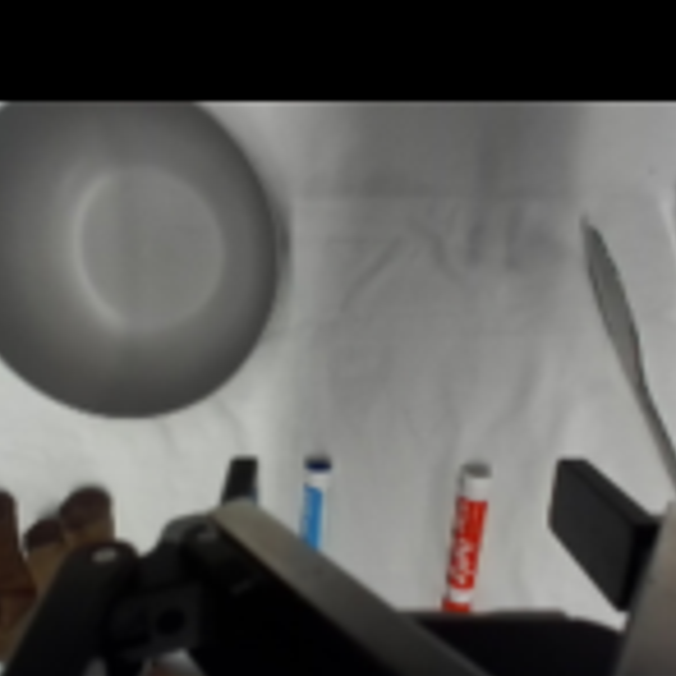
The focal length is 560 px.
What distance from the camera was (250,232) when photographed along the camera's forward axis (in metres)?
0.334

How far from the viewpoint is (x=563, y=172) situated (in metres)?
0.333

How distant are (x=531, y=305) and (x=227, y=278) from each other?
18.3cm

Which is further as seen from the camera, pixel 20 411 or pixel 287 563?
pixel 20 411

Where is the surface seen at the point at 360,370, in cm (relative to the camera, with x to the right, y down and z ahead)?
(1.4, 2.1, 35.5)

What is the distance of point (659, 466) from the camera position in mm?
366

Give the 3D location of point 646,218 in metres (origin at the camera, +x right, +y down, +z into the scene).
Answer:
(0.173, -0.066, 0.337)

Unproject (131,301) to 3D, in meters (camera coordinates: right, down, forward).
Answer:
(-0.130, -0.023, 0.345)

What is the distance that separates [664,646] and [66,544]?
368mm

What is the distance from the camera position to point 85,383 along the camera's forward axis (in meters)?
0.344

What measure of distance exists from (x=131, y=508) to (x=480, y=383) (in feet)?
0.834

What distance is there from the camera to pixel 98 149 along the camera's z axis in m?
0.328

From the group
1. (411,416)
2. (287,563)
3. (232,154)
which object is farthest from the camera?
(411,416)

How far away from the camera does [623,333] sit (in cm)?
34.9

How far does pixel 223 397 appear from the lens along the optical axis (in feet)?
1.179

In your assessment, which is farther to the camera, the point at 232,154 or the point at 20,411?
the point at 20,411

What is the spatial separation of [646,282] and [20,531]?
0.446 metres

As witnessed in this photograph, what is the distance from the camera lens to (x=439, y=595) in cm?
38.8

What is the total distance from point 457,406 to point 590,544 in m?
0.231

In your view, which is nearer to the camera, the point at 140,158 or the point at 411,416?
the point at 140,158

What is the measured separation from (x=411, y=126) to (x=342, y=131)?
38mm

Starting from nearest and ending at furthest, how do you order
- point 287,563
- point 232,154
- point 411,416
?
point 287,563 < point 232,154 < point 411,416

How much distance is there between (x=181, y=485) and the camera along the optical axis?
373mm
